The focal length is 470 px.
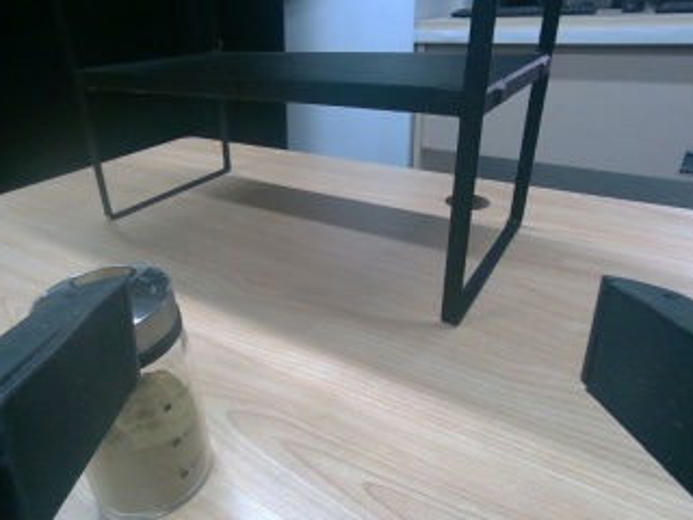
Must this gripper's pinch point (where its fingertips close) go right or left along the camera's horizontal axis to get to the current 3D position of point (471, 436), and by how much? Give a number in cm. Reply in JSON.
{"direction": "right", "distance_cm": 8.2}

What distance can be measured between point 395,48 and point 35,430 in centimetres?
189.0

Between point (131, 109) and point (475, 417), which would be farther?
point (131, 109)

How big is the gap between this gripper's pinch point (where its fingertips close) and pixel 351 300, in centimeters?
36.6

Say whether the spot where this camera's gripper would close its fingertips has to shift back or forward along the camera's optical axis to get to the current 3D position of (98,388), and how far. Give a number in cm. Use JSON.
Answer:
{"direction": "back", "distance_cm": 3.7}

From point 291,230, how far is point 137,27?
0.961 m

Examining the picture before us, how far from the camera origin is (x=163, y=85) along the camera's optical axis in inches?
19.84

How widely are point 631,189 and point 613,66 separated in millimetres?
394

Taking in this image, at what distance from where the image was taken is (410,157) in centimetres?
191.3

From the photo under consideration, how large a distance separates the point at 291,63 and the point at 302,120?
1612 mm

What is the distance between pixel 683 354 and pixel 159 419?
0.786ft

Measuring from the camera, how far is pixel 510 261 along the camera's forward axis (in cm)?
54.7

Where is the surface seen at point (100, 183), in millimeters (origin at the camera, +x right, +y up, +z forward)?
(-353, 111, 654)

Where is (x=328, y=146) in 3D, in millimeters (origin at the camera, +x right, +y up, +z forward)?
(-84, 503, 2081)

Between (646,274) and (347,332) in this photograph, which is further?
(646,274)

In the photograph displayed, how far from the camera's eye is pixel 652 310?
0.077 m

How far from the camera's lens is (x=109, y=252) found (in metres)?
0.578

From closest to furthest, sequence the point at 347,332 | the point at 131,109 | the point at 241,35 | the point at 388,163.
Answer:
the point at 347,332, the point at 131,109, the point at 241,35, the point at 388,163

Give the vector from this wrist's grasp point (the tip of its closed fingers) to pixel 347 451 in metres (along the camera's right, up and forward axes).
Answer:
(-0.001, -0.121, 0.200)

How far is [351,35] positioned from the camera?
5.901ft

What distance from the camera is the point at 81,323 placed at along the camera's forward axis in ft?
0.235

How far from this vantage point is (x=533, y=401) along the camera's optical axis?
35.3 centimetres

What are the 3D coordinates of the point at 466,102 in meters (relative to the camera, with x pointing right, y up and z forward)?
(0.087, 0.115, 0.350)

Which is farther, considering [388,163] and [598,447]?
[388,163]

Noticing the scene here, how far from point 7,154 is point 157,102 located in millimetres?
398

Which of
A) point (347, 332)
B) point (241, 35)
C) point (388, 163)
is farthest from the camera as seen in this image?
point (388, 163)

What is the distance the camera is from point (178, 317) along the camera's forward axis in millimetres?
246
